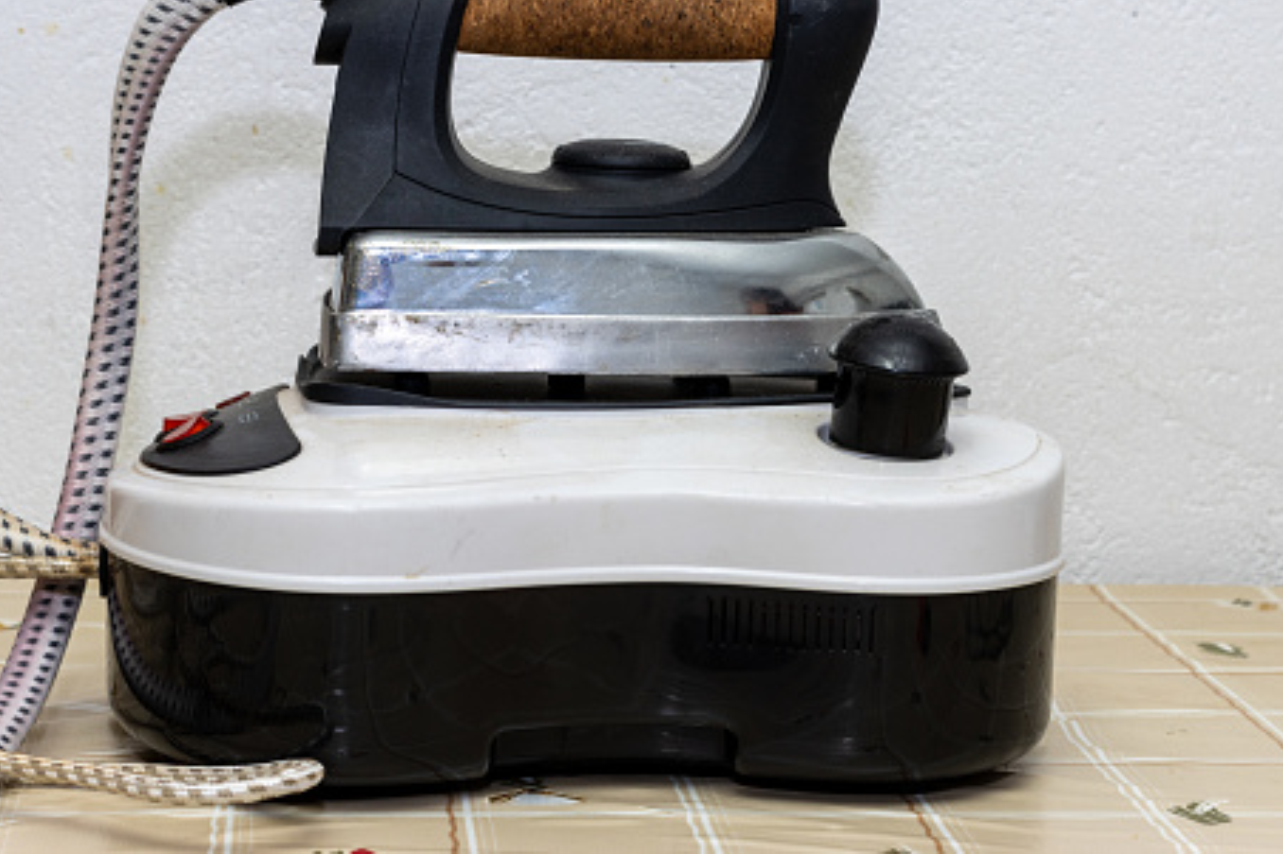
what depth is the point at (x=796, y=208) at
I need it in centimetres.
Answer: 108.7
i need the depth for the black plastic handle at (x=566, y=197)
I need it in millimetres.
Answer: 1064
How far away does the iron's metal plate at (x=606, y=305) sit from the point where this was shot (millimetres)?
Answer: 1028
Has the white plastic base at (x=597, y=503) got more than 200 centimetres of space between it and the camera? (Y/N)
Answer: N
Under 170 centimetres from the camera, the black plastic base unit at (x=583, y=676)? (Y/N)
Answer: Y
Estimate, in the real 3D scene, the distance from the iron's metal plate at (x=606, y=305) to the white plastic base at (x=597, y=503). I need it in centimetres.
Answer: 10.7
